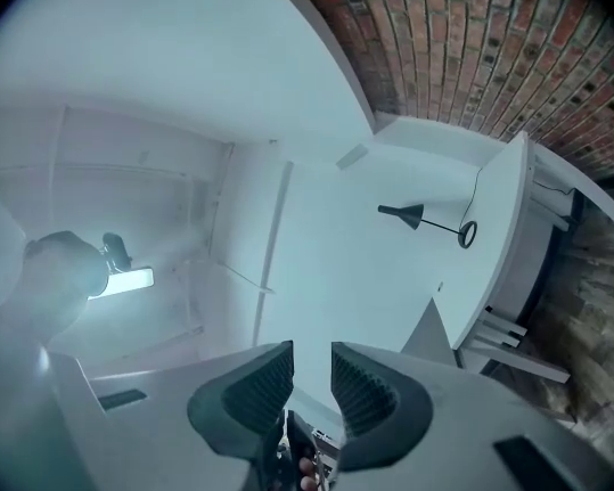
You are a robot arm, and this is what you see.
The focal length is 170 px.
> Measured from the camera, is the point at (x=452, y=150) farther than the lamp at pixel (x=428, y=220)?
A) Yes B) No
B) No
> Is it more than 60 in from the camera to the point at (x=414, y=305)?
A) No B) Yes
A) No
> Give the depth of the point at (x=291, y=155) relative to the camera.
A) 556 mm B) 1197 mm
B) 1197 mm
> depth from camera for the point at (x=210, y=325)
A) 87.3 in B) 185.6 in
A) 87.3 in
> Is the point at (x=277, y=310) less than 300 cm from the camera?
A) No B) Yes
B) Yes
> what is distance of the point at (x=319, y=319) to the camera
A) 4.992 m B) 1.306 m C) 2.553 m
B) 1.306 m
